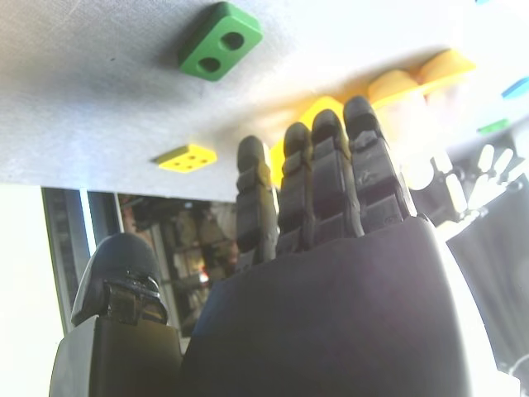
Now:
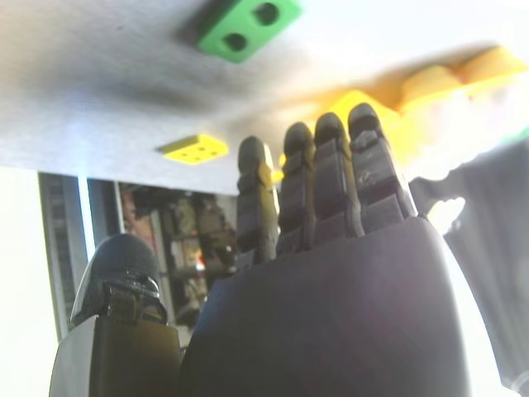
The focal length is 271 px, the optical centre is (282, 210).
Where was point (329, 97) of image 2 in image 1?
[302, 103]
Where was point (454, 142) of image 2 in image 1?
[415, 137]
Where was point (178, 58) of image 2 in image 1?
[163, 79]
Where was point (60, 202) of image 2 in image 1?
[64, 217]
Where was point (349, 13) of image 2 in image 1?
[305, 33]
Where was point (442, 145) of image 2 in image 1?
[405, 140]
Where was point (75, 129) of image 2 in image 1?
[77, 145]
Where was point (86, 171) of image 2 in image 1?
[86, 183]
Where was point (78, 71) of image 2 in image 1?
[79, 95]
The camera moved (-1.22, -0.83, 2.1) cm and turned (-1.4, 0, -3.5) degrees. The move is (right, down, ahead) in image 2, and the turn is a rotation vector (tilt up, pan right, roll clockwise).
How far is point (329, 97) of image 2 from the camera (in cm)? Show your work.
Same point in image 1: (302, 103)
Lens distortion: small
Without the rotation = (302, 103) rotated by (1.4, 0, 3.5) degrees = (309, 97)
Shift in x = 309 - 329 = -20 px
Pixels from centre = 309 - 282 = 27 px
Depth = (focal length * move right - pixels from centre * move ahead) / shift = (271 * (-1.22) - 27 * 2.1) / (-20) = (-330.62 - 56.7) / (-20) = -387.32 / (-20) = 19.4 cm
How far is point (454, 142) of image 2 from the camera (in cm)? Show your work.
Same point in image 1: (415, 137)
Lens distortion: small
Without the rotation = (415, 137) rotated by (1.4, 0, 3.5) degrees = (420, 138)
Shift in x = 420 - 454 = -34 px
Pixels from centre = 420 - 282 = 138 px
Depth = (focal length * move right - pixels from centre * move ahead) / shift = (271 * (-1.22) - 138 * 2.1) / (-34) = (-330.62 - 289.8) / (-34) = -620.42 / (-34) = 18.2 cm
